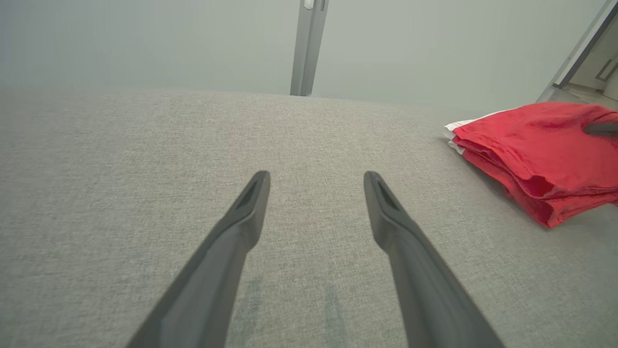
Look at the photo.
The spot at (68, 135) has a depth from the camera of 217 mm.
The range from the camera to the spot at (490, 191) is 257 mm.
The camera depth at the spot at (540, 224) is 230 mm.
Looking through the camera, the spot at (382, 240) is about 84 mm away.
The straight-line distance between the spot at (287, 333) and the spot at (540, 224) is 272 mm.
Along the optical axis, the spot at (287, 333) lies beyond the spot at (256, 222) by 46 mm.
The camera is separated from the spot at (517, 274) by 182 mm.
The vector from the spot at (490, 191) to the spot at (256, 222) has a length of 281 mm.
